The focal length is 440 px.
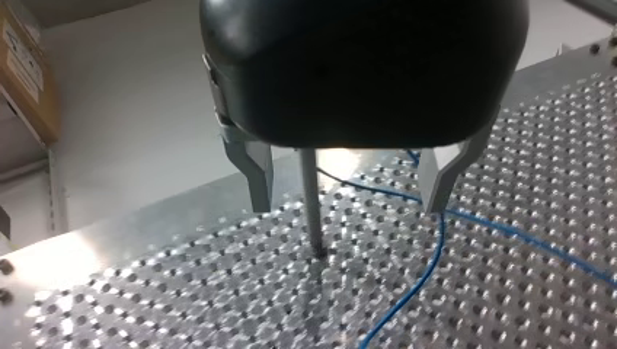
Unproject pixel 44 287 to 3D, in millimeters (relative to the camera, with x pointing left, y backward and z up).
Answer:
(212, -350, -78)

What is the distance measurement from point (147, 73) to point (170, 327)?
5.486 feet

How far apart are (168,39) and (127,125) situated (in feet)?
1.897

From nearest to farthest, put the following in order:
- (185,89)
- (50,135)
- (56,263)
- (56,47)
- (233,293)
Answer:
(233,293), (56,263), (50,135), (185,89), (56,47)

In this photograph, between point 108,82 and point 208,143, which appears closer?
point 208,143

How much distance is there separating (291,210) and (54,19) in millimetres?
2248

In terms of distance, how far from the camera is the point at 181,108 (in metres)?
1.625

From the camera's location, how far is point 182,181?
54.50 inches

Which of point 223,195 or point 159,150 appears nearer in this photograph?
point 223,195

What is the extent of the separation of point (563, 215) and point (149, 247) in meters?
0.341

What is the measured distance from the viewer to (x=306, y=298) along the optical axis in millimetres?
327

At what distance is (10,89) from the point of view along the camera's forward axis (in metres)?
1.293

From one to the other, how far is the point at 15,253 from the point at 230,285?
0.193 metres

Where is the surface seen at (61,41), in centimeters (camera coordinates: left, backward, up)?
(114.1, -201.0, 66.6)

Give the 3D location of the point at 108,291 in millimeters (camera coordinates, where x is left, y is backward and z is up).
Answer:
(158, -343, -80)

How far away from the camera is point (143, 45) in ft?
6.359

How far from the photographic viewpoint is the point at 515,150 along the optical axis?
41.2cm

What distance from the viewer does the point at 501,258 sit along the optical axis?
0.338 meters

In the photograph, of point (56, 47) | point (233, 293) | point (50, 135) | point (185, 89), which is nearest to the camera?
point (233, 293)

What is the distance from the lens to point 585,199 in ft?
1.220

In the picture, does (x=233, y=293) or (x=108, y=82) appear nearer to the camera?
(x=233, y=293)

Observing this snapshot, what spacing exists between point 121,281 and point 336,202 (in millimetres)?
185

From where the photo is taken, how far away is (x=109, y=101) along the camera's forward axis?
1675mm
